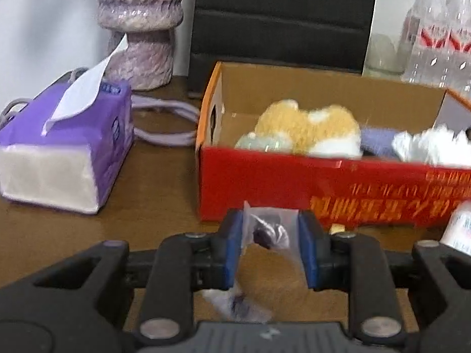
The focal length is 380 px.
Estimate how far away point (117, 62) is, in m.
0.531
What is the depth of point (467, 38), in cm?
60.6
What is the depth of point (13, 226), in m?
0.252
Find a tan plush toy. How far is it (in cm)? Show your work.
Position in the image: (327, 132)
Edges: (257, 123), (360, 134)
Span in pixels = √((360 − 257)² + (134 − 123)²) = 104 px
Real span ≈ 10.1 cm
Distance from the camera = focal length × real span ÷ span in pixels = 380 × 10.1 ÷ 104 = 36.9 cm
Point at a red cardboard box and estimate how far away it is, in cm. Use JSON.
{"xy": [375, 191], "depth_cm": 29.3}
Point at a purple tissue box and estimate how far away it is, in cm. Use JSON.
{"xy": [68, 169], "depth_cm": 26.5}
